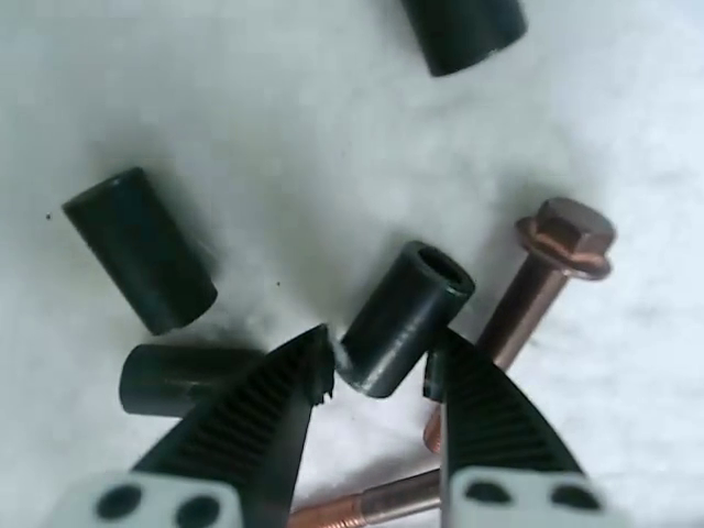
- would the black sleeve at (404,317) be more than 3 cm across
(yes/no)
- No
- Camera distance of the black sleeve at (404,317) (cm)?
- 12.0 cm
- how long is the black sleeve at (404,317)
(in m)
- 0.041 m
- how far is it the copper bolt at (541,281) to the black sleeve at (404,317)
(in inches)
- 1.3 in
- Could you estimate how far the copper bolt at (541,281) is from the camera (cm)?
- 11.6 cm
